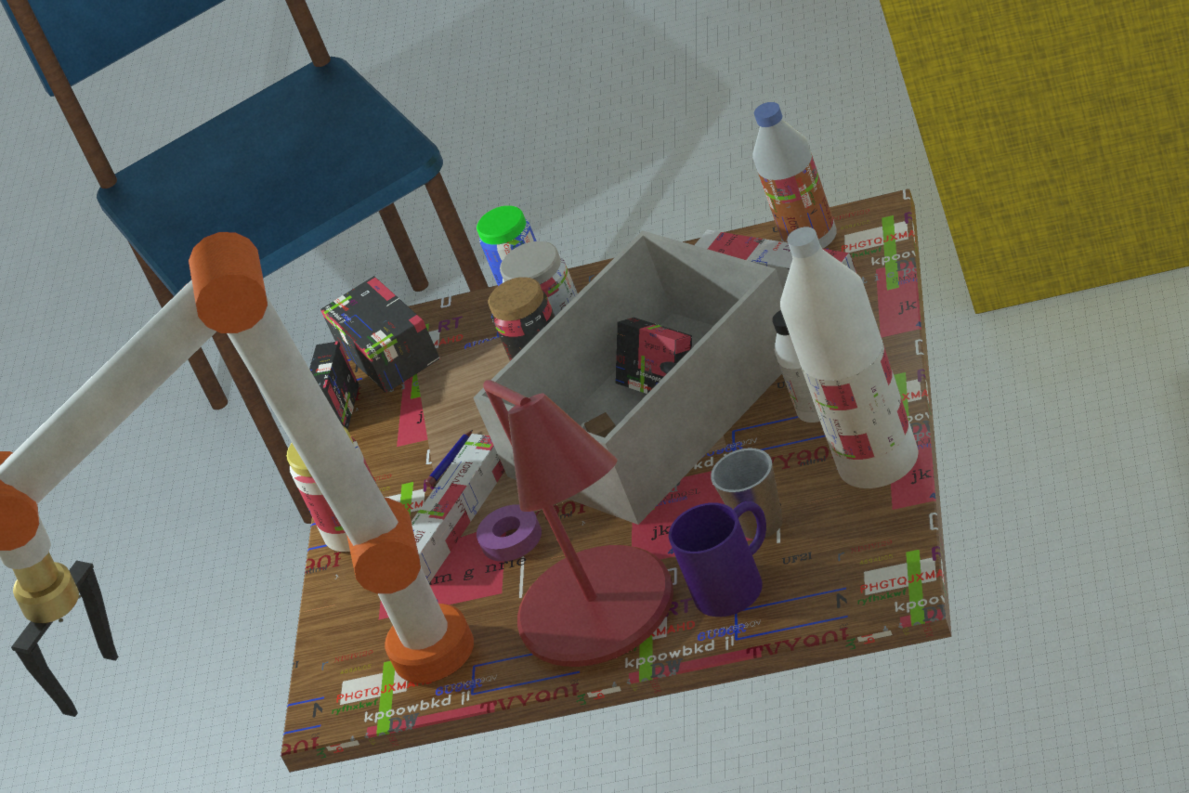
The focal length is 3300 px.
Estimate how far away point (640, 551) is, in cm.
349.8
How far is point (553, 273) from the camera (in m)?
3.754
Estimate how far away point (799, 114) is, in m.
5.425
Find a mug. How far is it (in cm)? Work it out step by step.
Pixel: (718, 556)
Endpoints: (717, 503), (717, 616)
Span in the image = 616 - 503 = 113 px
Physical span ≈ 11.6 cm
Depth = focal length × physical span / span in the image = 3300 × 11.6 / 113 = 338.8 cm
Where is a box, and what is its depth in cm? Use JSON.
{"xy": [380, 333], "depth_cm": 385.8}
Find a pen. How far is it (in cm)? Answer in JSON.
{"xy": [447, 460], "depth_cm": 372.9}
